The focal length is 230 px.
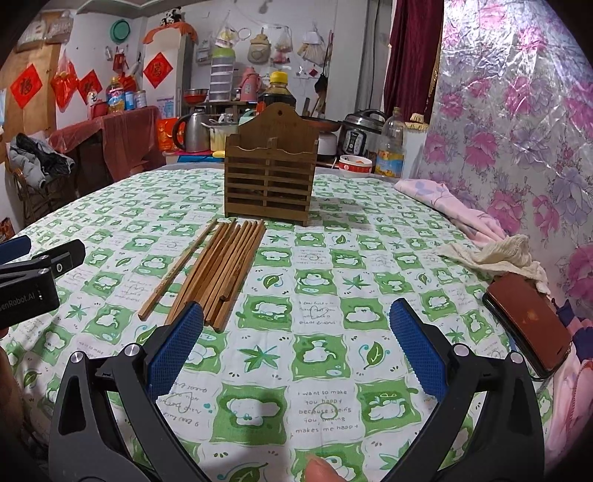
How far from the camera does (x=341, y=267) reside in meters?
0.268

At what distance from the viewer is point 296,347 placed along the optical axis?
162mm

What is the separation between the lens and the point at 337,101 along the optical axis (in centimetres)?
200.4

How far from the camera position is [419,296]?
225mm

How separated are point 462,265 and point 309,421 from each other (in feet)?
1.050

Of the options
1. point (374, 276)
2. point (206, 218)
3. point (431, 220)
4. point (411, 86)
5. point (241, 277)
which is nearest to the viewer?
point (241, 277)

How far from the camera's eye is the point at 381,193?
1.973 ft

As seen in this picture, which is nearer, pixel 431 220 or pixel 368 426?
pixel 368 426

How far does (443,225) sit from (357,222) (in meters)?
0.224

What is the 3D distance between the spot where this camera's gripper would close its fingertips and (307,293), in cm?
9.6

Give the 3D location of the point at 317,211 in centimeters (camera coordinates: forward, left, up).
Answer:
(42.8, -3.8, 5.0)

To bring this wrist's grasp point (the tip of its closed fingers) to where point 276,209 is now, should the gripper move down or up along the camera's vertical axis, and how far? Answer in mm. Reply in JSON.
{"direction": "up", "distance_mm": 81}

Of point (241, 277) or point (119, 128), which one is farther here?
point (119, 128)

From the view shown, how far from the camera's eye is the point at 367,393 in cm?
12.7

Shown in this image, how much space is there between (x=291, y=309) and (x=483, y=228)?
45.9 centimetres

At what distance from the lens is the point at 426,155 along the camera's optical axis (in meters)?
0.667

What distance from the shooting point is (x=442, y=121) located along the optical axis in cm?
55.0

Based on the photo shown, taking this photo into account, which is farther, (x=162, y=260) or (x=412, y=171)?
(x=412, y=171)

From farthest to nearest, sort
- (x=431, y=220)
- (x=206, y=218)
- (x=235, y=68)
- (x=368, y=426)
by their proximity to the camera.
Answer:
(x=235, y=68) → (x=431, y=220) → (x=206, y=218) → (x=368, y=426)

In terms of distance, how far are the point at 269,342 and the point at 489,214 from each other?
551 mm

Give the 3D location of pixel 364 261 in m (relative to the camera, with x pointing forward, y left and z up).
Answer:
(0.284, -0.086, -0.031)

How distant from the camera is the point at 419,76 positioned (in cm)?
55.4

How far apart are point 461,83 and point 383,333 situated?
705mm

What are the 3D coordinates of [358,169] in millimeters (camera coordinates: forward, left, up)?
(722, -205, 227)

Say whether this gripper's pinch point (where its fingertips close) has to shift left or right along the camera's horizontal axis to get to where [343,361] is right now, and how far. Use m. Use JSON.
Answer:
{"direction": "right", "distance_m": 0.034}

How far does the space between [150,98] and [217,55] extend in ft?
3.070

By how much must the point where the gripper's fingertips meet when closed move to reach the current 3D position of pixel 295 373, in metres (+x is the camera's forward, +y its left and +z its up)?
(0.011, 0.002, -0.059)
